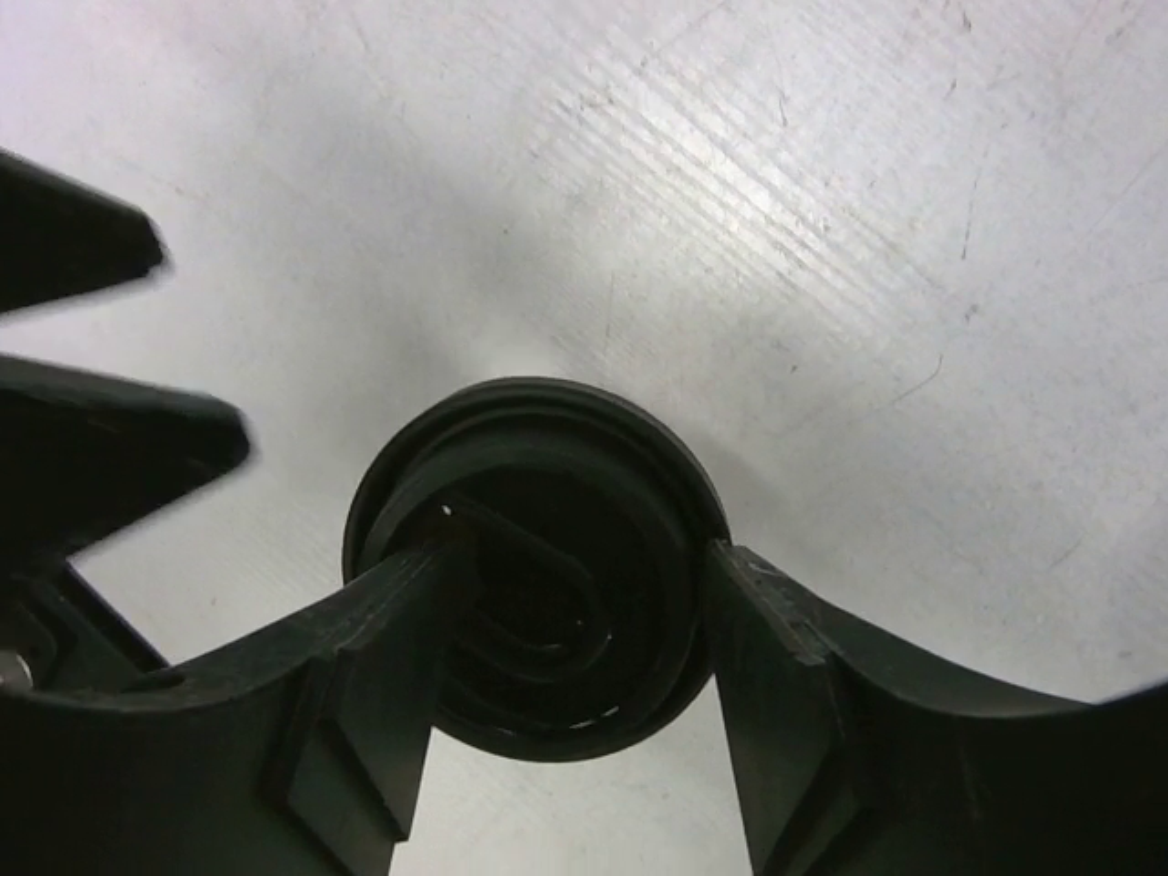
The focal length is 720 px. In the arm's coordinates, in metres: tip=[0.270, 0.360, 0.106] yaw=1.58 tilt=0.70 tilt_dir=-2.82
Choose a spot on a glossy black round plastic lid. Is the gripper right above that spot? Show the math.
Glossy black round plastic lid: pixel (590, 510)
Going straight down, the gripper lands at: (566, 525)
Gap right in the image ≈ 0.005 m
Gap up in the image ≈ 0.005 m
Image right, in the arm's axes = (cos(yaw), sin(yaw)) = (cos(1.58), sin(1.58)) = (-0.009, 1.000)
Image up, in the arm's axes = (-sin(yaw), cos(yaw)) = (-1.000, -0.009)
Move = gap right × image right + gap up × image up = 0.005 × (-0.009, 1.000) + 0.005 × (-1.000, -0.009) = (-0.005, 0.005) m
Target = tip + move = (0.270, 0.360) + (-0.005, 0.005) = (0.265, 0.365) m
Distance to move = √((-0.005)² + 0.005²) = 0.007 m
Lined up (within 0.02 m)? 0.007 < 0.02, so yes
